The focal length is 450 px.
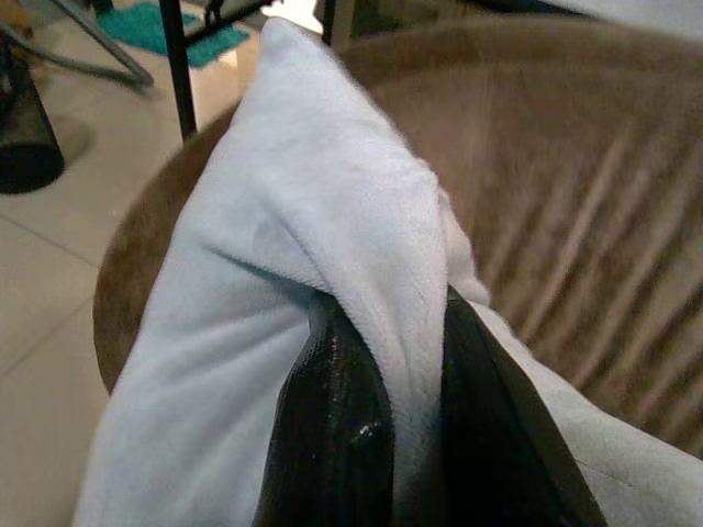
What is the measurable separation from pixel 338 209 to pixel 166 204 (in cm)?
25.4

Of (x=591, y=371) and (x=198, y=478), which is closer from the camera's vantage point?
(x=198, y=478)

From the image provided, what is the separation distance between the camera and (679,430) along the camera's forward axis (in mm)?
382

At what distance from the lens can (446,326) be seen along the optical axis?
68 mm

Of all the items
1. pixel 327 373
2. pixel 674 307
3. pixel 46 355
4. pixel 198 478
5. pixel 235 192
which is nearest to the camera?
pixel 327 373

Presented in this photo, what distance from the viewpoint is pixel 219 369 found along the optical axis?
10.5cm

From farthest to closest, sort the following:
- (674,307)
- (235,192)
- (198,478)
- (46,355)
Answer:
(46,355) → (674,307) → (235,192) → (198,478)

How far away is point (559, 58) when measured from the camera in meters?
0.356

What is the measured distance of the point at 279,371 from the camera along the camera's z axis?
10.0cm

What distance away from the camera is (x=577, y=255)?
369mm

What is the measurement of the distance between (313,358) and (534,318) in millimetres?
375

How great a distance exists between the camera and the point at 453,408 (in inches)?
2.46

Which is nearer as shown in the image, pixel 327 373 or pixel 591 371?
pixel 327 373

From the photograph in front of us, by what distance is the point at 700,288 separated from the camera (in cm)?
35.0

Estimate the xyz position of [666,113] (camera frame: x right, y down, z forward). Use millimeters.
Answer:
(244, -114, 341)

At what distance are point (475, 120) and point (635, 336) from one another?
0.746 feet

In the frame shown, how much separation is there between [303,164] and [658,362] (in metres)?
0.394

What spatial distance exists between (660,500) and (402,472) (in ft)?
0.157

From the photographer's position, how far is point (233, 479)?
0.302ft

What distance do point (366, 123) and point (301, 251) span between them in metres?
0.054

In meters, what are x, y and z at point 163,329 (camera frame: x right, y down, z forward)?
(-0.049, 0.018, 0.115)

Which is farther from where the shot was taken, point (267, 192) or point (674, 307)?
point (674, 307)

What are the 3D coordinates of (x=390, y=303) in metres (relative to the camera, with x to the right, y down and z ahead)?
(0.006, 0.007, 0.069)
